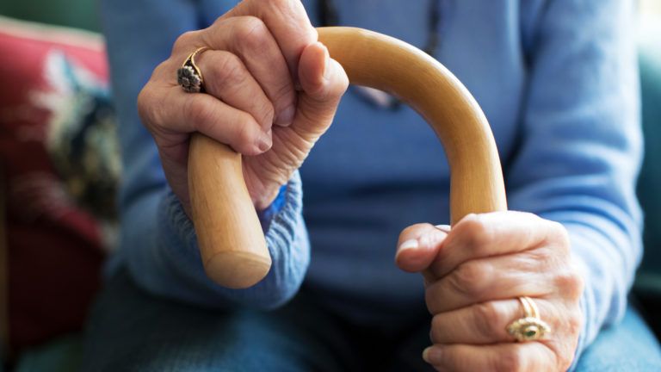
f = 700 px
What's the wooden walking cane's width?
[A] 7.9 cm
[B] 12.8 cm
Answer: [B] 12.8 cm
If I'm looking through this camera, how far away is the gold ring @ (191,73)?
[A] 7.9 cm
[B] 4.2 cm
[C] 15.0 cm
[D] 28.2 cm
Answer: [D] 28.2 cm
How far does the camera sit from the wooden walking cane?
[A] 57.8 cm
[B] 30.0 cm
Answer: [B] 30.0 cm
